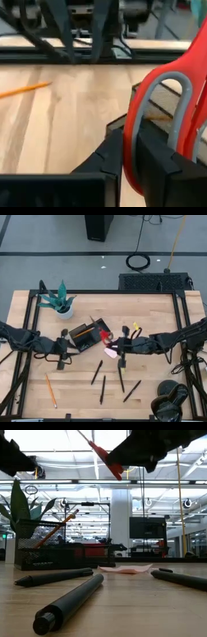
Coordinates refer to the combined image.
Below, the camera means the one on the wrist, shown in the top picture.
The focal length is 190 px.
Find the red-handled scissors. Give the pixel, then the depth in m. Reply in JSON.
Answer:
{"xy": [201, 98], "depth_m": 0.101}

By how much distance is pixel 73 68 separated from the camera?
20.31 inches

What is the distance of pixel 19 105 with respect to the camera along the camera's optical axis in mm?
396

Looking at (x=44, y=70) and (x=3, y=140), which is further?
(x=44, y=70)

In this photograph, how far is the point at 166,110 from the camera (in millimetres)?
289

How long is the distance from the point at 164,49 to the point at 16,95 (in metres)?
0.46

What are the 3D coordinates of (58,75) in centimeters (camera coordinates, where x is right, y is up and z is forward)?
(-11.6, 7.4, 49.0)

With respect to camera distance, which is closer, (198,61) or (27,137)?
(198,61)

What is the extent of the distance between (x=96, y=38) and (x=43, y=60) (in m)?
0.33

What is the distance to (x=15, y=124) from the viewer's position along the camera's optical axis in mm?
359

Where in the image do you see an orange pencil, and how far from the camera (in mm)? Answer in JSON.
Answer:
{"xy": [5, 94], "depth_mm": 416}

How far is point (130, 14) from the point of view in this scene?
24.3 cm

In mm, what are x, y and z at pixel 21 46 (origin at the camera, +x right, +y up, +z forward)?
(-235, 163, 541)

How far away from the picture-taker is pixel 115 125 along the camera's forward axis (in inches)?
13.14

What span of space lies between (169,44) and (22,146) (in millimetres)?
572

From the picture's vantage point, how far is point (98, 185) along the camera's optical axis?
0.04 meters

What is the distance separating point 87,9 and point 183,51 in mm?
461

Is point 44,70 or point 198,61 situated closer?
point 198,61

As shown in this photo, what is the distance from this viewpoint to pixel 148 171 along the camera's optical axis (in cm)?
7.6

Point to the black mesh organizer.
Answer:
(158, 100)
